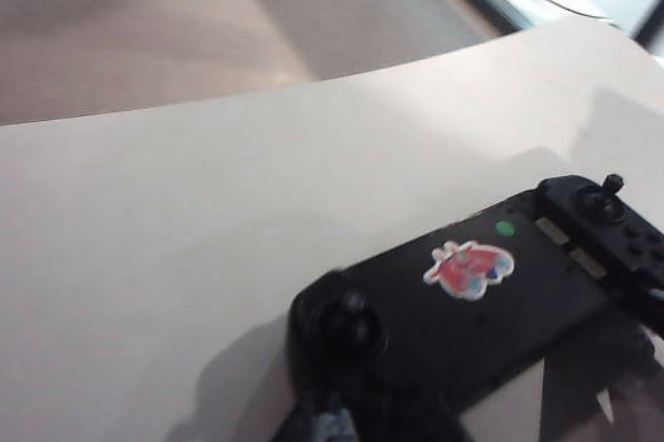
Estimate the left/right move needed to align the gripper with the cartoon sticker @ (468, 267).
0.057 metres right
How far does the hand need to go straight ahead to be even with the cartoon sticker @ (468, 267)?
0.169 metres
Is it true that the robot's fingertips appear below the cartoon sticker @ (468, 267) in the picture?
yes
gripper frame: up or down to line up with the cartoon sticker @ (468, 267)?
down
